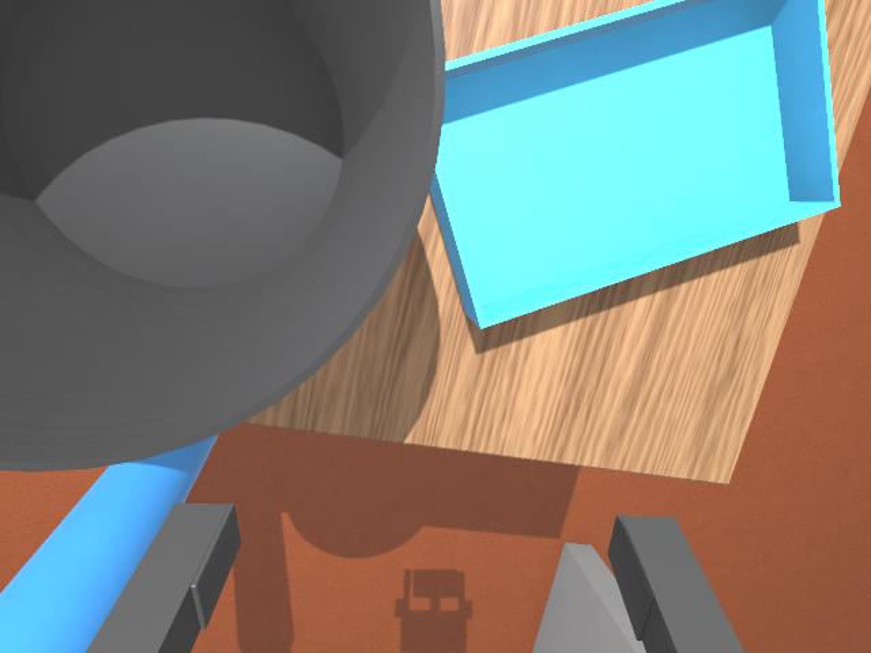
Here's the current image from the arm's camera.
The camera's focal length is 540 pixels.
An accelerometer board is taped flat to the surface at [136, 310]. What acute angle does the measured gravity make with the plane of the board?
roughly 14 degrees
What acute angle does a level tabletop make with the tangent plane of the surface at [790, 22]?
roughly 90 degrees
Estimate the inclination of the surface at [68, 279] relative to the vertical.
roughly 14 degrees
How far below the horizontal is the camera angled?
roughly 73 degrees
